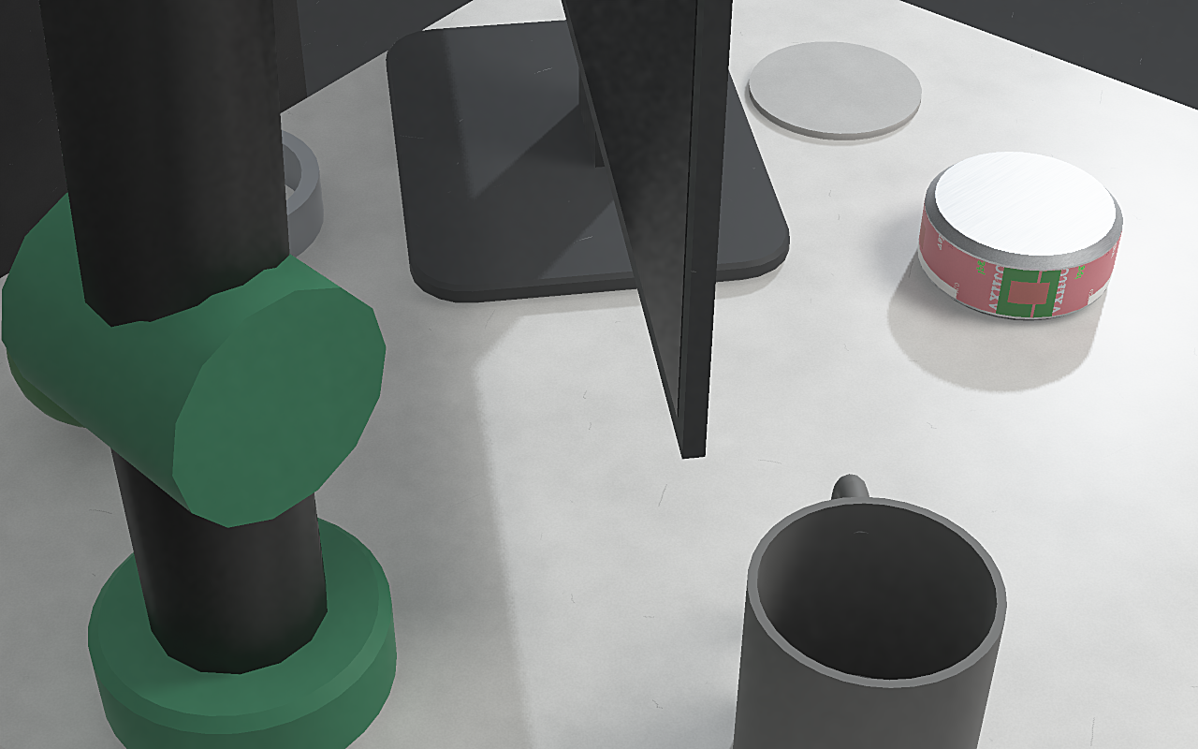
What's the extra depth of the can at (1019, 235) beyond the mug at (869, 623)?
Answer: About 0.161 metres.
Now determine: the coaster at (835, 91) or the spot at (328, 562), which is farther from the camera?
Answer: The coaster at (835, 91).
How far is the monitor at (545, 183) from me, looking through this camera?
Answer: About 0.863 metres.
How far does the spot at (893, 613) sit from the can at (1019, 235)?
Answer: About 0.231 metres.
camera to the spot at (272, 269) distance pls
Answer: About 0.524 metres.
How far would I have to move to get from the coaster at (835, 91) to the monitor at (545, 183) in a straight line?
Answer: About 0.169 metres.
